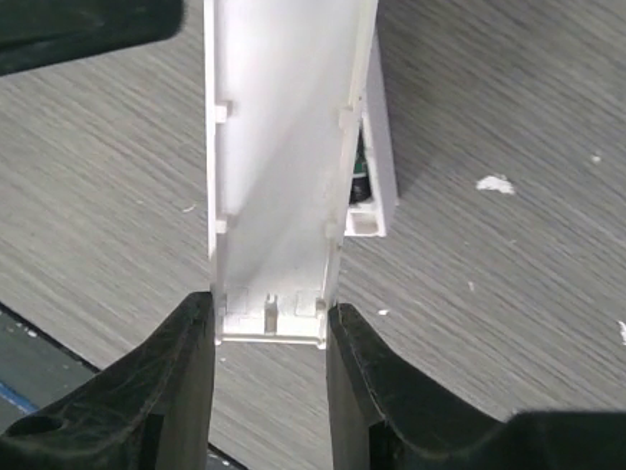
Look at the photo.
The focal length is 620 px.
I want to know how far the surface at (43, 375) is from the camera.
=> From the look of it, the surface at (43, 375) is 308 mm from the camera.
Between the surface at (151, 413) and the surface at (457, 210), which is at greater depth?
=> Seen from the camera, of the surface at (151, 413) and the surface at (457, 210) the further one is the surface at (457, 210).
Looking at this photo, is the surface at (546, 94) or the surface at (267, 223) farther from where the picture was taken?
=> Of the surface at (546, 94) and the surface at (267, 223), the one sitting further away is the surface at (546, 94).
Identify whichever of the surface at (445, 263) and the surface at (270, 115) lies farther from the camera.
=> Measured from the camera, the farther of the surface at (445, 263) and the surface at (270, 115) is the surface at (445, 263).
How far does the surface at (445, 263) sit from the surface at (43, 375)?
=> The real-world distance between the surface at (43, 375) and the surface at (445, 263) is approximately 217 mm.
